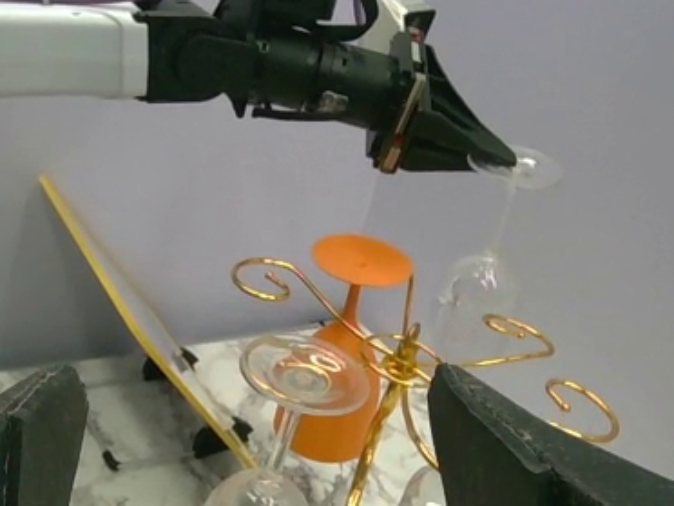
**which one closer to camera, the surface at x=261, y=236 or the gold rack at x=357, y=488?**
gold rack at x=357, y=488

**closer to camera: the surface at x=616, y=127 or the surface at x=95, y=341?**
surface at x=616, y=127

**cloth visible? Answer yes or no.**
no

